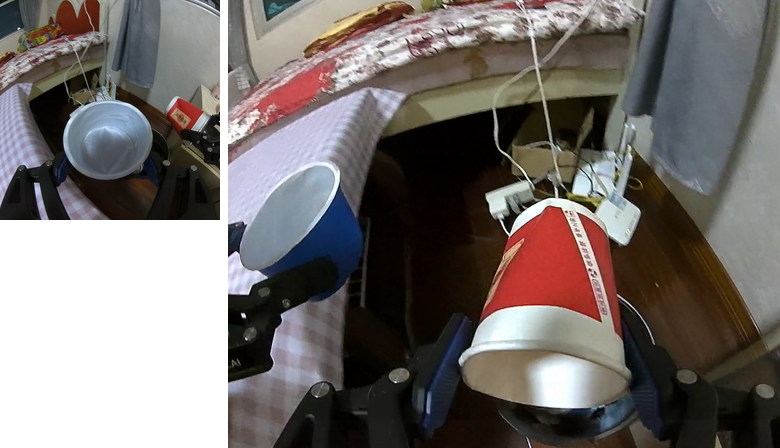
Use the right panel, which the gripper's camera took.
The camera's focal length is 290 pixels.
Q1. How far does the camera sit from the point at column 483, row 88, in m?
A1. Its depth is about 0.691 m.

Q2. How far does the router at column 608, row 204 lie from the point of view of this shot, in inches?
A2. I'd estimate 29.7 in.

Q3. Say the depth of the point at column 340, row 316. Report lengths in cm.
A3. 28.5 cm.

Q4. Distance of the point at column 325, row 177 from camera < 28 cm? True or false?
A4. true

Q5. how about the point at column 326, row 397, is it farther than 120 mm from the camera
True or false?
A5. false

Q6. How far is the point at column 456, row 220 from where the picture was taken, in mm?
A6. Maybe 842 mm.

